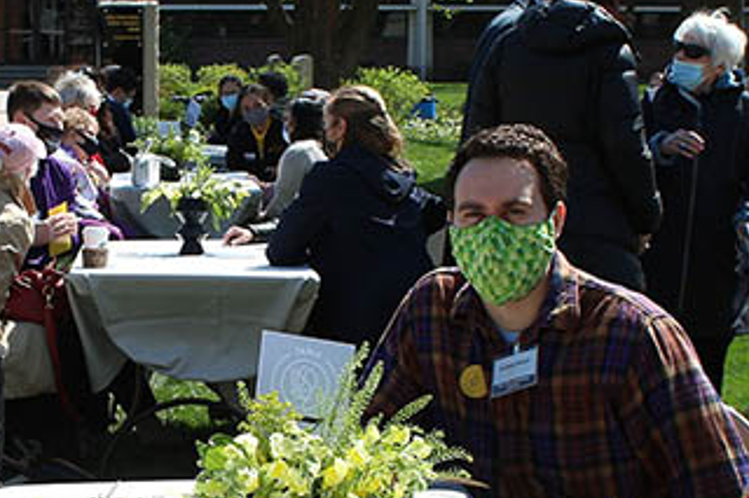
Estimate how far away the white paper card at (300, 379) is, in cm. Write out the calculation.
Opposite edges: (258, 347), (354, 364)
Actual size ≈ 26.9 cm
Apparent size = √((354 - 258)² + (364 - 347)²) = 97 px
Focal length ≈ 1600 px
Distance = focal length × actual size / apparent size = 1600 × 26.9 / 97 = 443.7 cm
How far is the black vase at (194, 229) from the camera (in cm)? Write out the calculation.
Opposite edges: (191, 195), (191, 256)
Actual size ≈ 31.3 cm
Apparent size = 256 - 195 = 61 px
Distance = focal length × actual size / apparent size = 1600 × 31.3 / 61 = 821.0 cm
